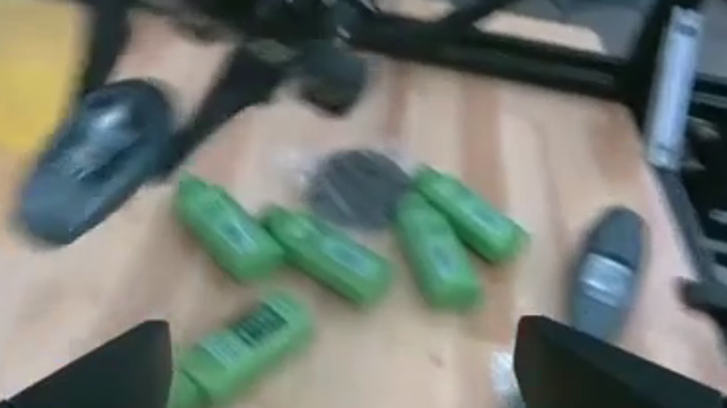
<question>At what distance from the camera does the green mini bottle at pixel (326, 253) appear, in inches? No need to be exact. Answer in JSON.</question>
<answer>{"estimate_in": 17}</answer>
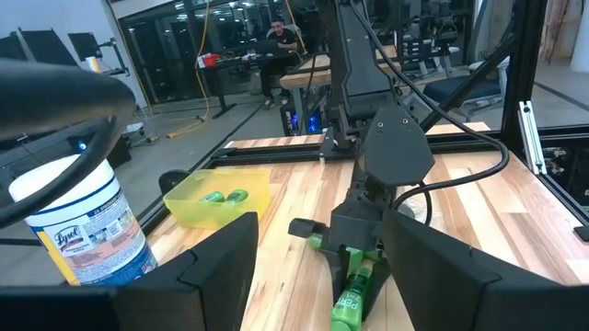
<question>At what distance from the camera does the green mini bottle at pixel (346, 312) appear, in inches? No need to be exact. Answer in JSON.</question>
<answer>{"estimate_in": 13}</answer>
